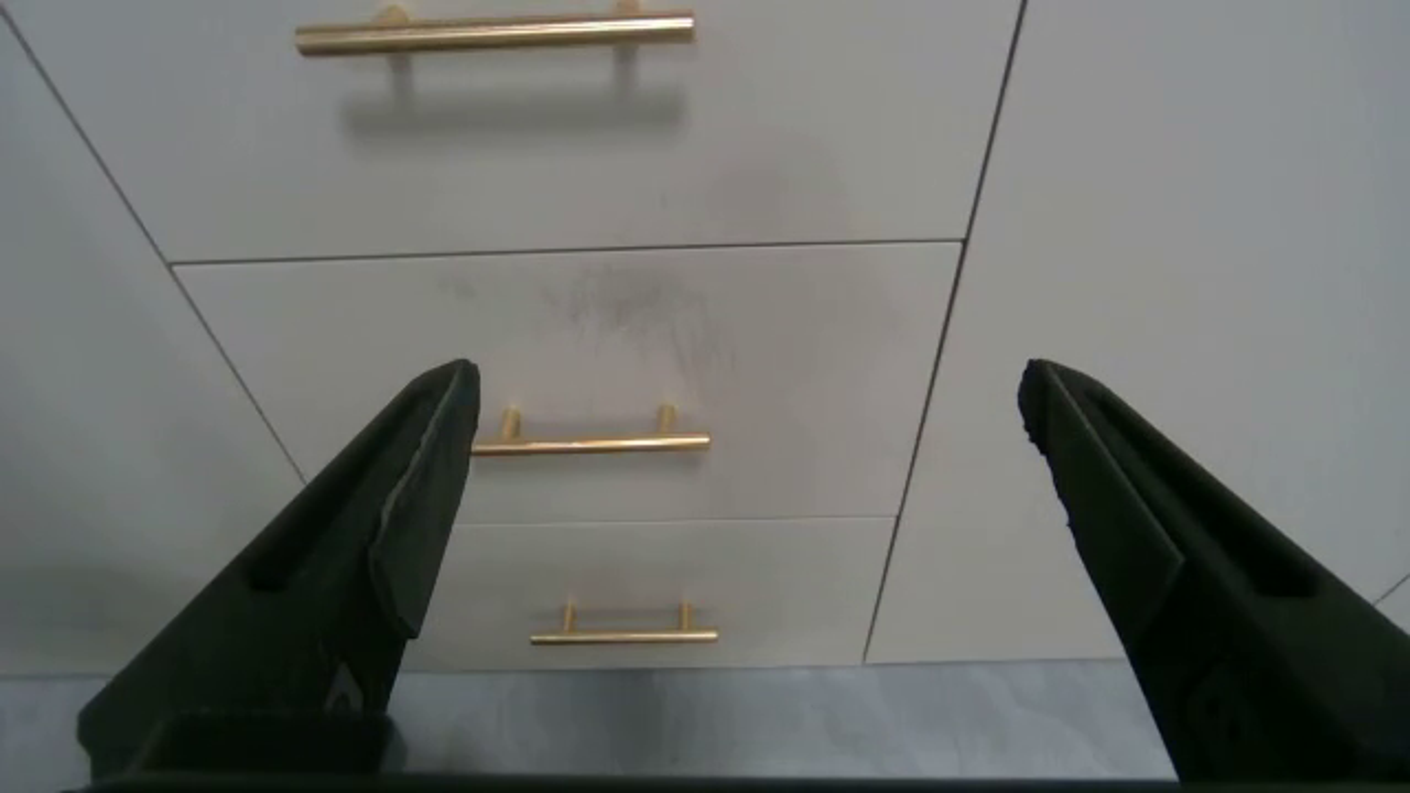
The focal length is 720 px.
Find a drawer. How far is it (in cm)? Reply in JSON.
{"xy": [789, 131], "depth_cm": 29.0}
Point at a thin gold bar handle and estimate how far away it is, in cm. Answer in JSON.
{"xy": [399, 34], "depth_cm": 24.0}
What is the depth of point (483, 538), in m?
0.504
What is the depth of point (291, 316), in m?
0.359
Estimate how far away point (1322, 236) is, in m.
0.329
